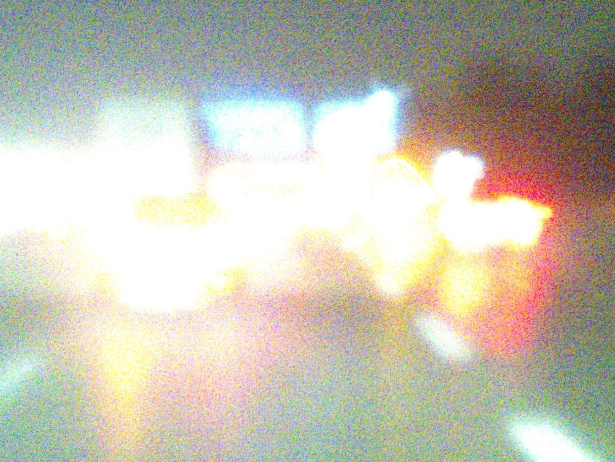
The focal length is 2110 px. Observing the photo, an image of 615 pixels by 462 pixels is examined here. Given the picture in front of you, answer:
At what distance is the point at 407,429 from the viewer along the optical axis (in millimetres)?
13513

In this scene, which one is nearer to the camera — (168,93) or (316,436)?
(316,436)

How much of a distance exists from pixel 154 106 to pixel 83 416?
43.5m

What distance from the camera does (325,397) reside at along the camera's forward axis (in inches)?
612

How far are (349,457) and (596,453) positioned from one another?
4.66 feet

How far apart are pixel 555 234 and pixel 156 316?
70.1 ft

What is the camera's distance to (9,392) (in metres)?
15.6

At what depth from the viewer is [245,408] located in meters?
14.9

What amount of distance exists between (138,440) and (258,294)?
9564mm

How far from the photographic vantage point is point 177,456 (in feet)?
39.5

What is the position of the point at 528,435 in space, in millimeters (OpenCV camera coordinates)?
(1391, 1281, 13261)

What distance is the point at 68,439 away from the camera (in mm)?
12766

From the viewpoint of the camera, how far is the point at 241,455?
472 inches

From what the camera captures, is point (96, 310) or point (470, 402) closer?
point (470, 402)

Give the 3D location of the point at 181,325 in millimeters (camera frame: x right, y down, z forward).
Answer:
(-1308, 976, 21918)

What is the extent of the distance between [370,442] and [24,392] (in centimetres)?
404

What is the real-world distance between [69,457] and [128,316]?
9.91m

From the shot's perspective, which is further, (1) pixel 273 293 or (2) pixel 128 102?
(2) pixel 128 102

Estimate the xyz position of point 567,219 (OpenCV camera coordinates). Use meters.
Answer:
(5.23, -0.22, 42.27)

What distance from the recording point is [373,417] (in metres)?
14.2

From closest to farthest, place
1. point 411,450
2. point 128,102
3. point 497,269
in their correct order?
point 411,450 < point 497,269 < point 128,102

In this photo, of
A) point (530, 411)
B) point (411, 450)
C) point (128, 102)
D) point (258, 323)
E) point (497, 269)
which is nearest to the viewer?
point (411, 450)

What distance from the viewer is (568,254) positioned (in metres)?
42.1
